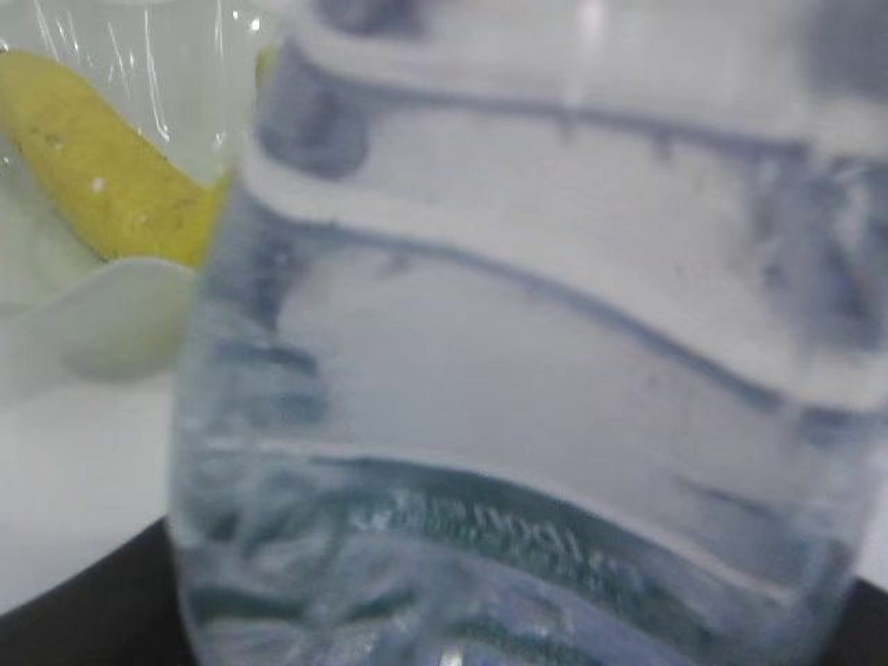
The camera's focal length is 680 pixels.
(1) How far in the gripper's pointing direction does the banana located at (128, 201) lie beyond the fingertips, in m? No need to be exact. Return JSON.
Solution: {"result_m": 0.12}
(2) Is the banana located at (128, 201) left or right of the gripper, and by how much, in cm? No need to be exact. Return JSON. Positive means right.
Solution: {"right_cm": -11}
